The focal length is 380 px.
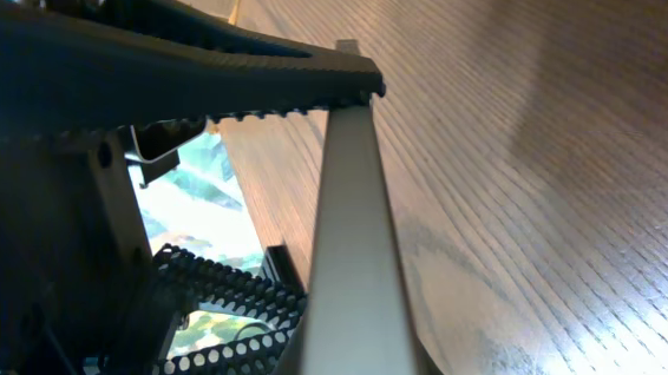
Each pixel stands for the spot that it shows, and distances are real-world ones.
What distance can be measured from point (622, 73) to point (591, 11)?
0.032 metres

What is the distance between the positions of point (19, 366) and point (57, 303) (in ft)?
0.051

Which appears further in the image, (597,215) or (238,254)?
(238,254)

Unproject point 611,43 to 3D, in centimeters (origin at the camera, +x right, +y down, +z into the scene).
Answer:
(11.5, -6.0, 15.6)

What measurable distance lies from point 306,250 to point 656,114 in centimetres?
31.4

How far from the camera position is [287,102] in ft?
0.235

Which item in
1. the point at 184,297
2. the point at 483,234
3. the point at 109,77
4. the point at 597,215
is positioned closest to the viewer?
the point at 109,77

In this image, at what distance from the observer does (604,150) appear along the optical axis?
15.8cm

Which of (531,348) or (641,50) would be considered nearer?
(641,50)

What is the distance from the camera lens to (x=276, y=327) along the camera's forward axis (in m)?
0.126

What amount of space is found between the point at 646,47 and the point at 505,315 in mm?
137

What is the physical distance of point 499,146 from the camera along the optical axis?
202 millimetres

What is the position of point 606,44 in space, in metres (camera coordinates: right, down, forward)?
(0.113, -0.060, 0.157)

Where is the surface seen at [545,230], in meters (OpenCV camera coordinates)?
(0.101, 0.021, 0.181)

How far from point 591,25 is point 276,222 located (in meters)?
0.377

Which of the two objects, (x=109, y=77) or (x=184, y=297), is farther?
(x=184, y=297)

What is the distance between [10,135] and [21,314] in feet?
0.182

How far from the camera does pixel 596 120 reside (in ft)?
0.528

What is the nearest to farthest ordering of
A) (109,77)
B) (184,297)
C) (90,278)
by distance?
(109,77), (90,278), (184,297)

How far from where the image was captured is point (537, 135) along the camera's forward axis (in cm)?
18.4

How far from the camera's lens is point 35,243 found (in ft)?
0.308

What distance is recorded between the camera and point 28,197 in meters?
0.093

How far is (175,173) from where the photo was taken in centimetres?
77.9
